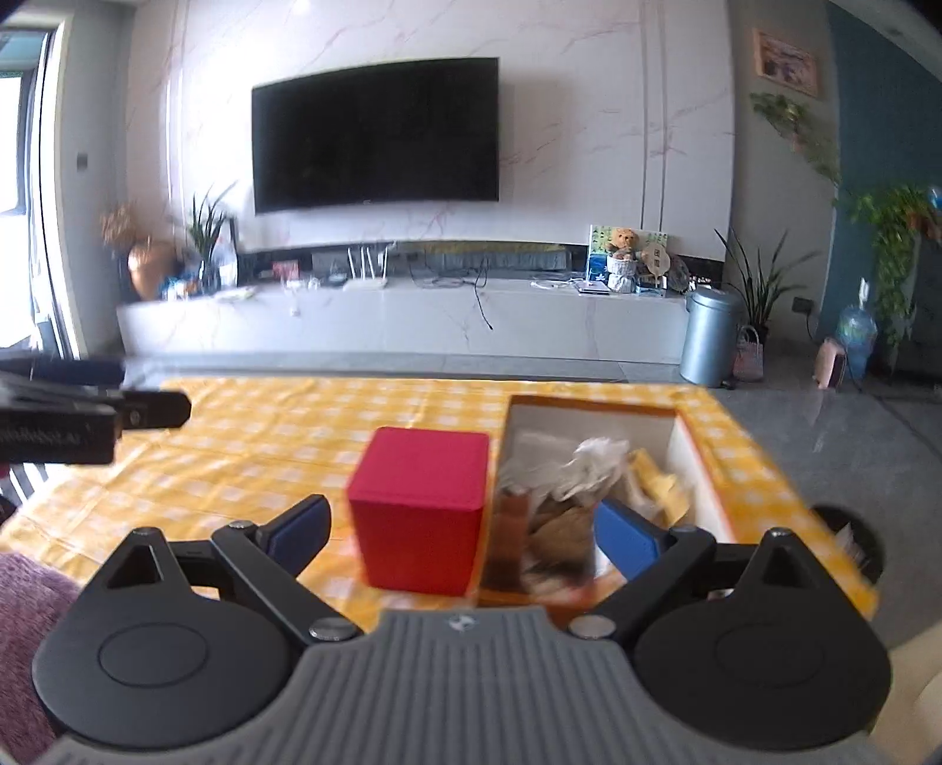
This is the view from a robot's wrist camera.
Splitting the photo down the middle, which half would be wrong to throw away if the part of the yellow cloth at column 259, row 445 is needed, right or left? left
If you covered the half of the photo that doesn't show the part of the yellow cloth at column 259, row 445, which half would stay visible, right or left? left
